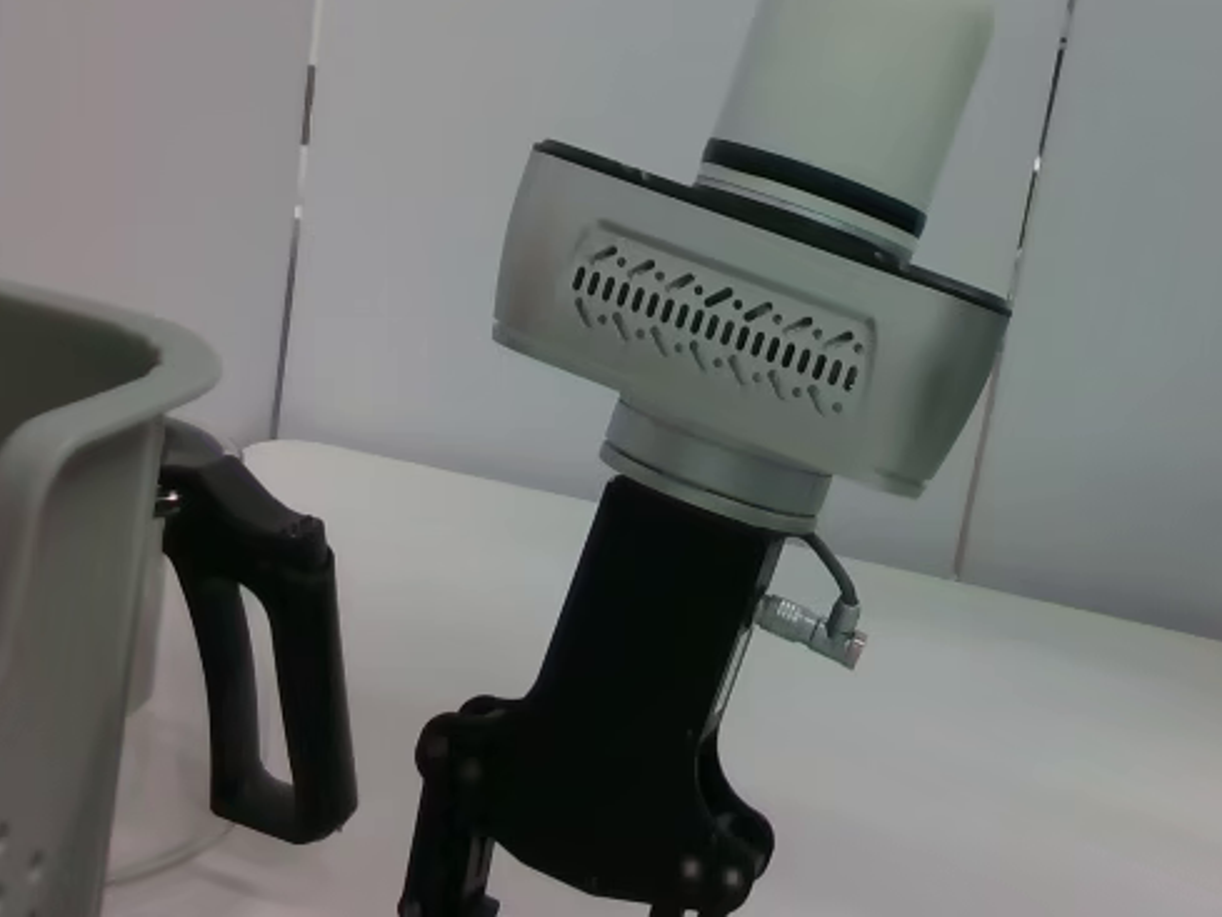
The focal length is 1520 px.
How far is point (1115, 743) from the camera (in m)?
0.64
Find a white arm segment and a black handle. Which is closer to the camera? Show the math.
White arm segment: at (873, 23), depth ≈ 33.5 cm
Black handle: at (236, 540), depth ≈ 41.7 cm
Compare the depths: 33.5 < 41.7
Answer: white arm segment
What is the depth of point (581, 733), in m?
0.34
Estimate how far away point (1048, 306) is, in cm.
78.8
